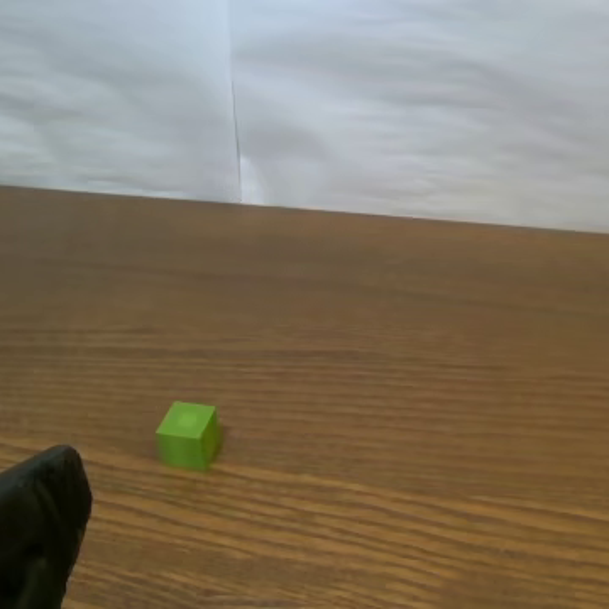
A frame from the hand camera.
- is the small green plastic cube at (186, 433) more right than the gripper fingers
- Nope
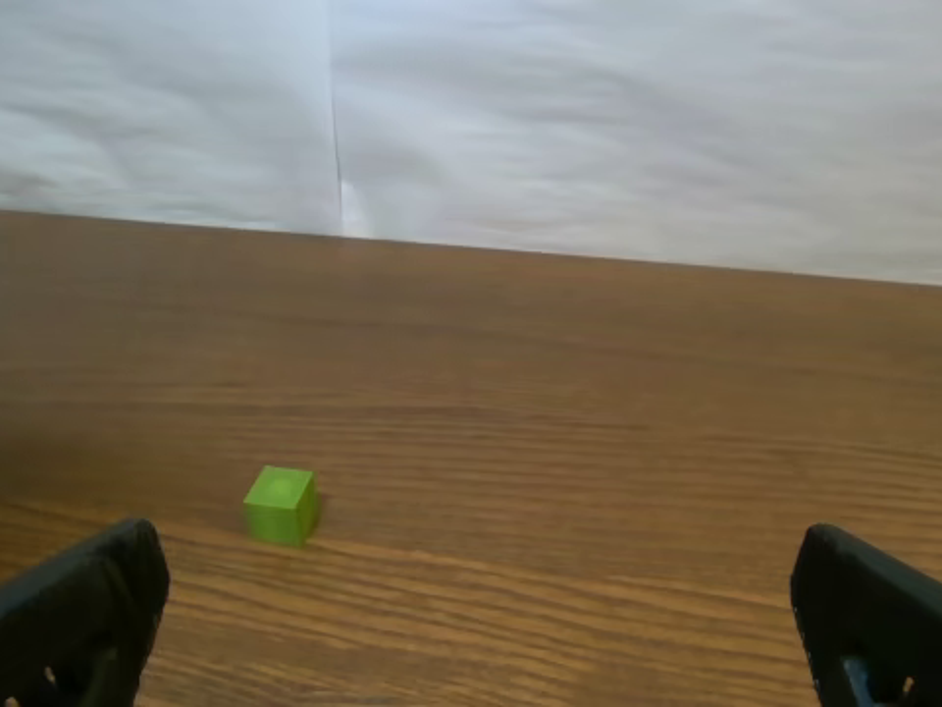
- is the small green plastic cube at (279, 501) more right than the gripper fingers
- Nope
